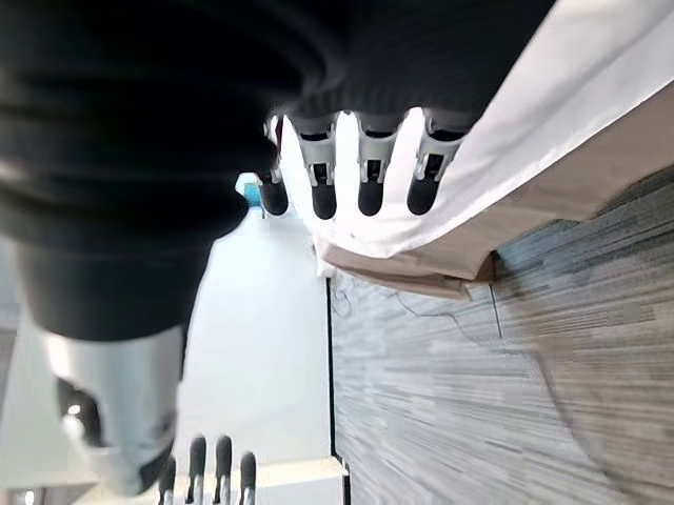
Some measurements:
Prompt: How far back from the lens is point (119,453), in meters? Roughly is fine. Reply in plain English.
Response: Relative to the camera, point (119,453) sits at a depth of 0.08m.

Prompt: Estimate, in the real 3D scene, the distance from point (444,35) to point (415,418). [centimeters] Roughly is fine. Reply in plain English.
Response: The 3D distance between point (444,35) and point (415,418) comes to 164cm.

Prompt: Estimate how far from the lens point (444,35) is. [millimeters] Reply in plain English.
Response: Relative to the camera, point (444,35) sits at a depth of 64mm.

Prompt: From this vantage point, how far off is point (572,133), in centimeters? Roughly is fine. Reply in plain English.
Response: The camera sees point (572,133) at a depth of 27cm.

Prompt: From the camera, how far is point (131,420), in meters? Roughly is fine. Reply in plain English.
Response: Along the camera's viewing axis, point (131,420) is 0.08m out.

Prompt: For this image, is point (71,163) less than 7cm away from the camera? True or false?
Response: true

